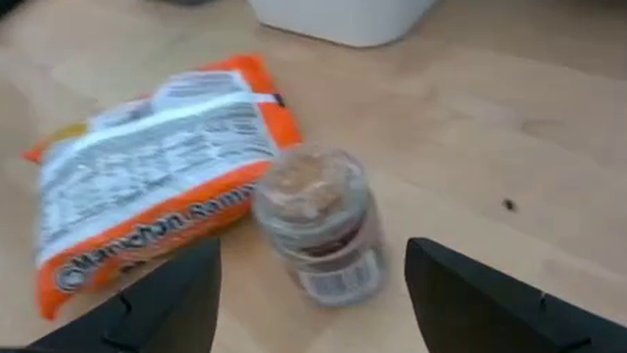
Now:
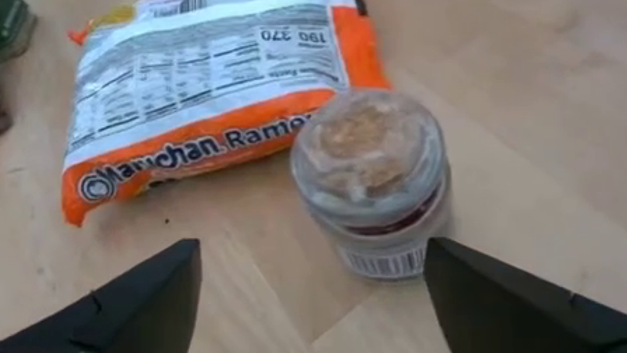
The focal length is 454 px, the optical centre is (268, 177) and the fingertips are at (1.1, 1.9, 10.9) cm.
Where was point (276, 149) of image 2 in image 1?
[233, 217]
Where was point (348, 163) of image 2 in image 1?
[299, 196]
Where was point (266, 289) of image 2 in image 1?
[244, 336]
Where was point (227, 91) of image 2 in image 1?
[185, 174]
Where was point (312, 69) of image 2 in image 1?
[252, 148]
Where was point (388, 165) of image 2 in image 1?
[328, 192]
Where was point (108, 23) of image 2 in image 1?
[63, 138]
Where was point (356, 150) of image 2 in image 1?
[302, 186]
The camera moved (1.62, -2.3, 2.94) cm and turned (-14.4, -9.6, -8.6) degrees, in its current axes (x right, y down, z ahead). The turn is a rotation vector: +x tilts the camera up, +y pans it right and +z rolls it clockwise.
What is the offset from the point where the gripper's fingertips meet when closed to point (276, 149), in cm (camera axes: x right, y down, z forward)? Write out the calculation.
Same point in image 1: (233, 217)
Lens distortion: small
Without the rotation = (233, 217) rotated by (14.4, 9.6, 8.6) degrees = (312, 102)
Shift in y = 102 - 149 = -47 px
Pixels from centre = 102 - 177 = -75 px
Depth = (focal length * move down - pixels from centre * move ahead) / shift = (454 * (-2.3) - (-75) * 2.94) / (-47) = (-1044.2 - (-220.5)) / (-47) = -823.7 / (-47) = 17.5 cm
Right of the camera = (x - centre x) * depth / focal length = (276 - 268) * 17.5 / 454 = 0.3 cm
Down from the camera = (y - centre y) * depth / focal length = (149 - 177) * 17.5 / 454 = -1.1 cm
Offset = (right, down, depth) - fingertips = (0.3, -1.1, 17.5) - (1.1, 1.9, 10.9) = (-0.8, -3.0, 6.6) cm
If I closed now, would that point be between the fingertips? no
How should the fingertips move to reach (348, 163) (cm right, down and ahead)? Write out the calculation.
Same point in image 1: (299, 196)
Lens distortion: small
Without the rotation = (299, 196) rotated by (14.4, 9.6, 8.6) degrees = (384, 90)
Shift in y = 90 - 163 = -73 px
Pixels from centre = 90 - 177 = -87 px
Depth = (focal length * move down - pixels from centre * move ahead) / shift = (454 * (-2.3) - (-87) * 2.94) / (-73) = (-1044.2 - (-255.78)) / (-73) = -788.42 / (-73) = 10.8 cm
Right of the camera = (x - centre x) * depth / focal length = (348 - 268) * 10.8 / 454 = 1.9 cm
Down from the camera = (y - centre y) * depth / focal length = (163 - 177) * 10.8 / 454 = -0.3 cm
Offset = (right, down, depth) - fingertips = (1.9, -0.3, 10.8) - (1.1, 1.9, 10.9) = (0.8, -2.2, -0.1) cm
If I closed now, would that point be between the fingertips? no
